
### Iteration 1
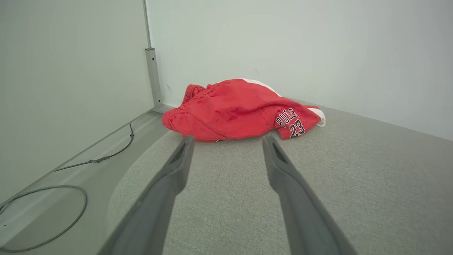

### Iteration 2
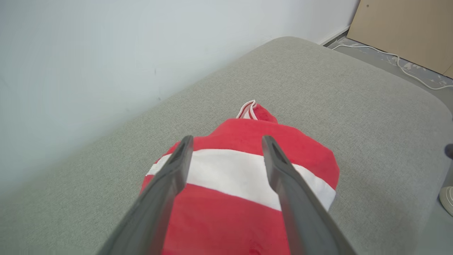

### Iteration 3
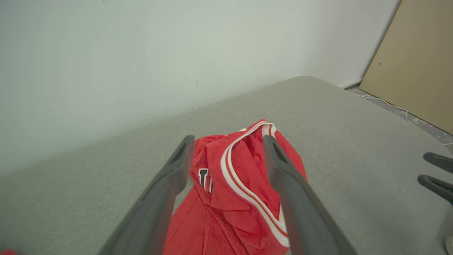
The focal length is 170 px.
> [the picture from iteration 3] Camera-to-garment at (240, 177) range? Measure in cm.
Looks like 21.1 centimetres.
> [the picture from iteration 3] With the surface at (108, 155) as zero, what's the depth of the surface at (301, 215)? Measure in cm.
Roughly -26.5 centimetres.
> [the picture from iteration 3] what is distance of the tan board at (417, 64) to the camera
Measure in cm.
Roughly 103.2 centimetres.
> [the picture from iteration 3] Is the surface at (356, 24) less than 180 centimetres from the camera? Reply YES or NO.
YES
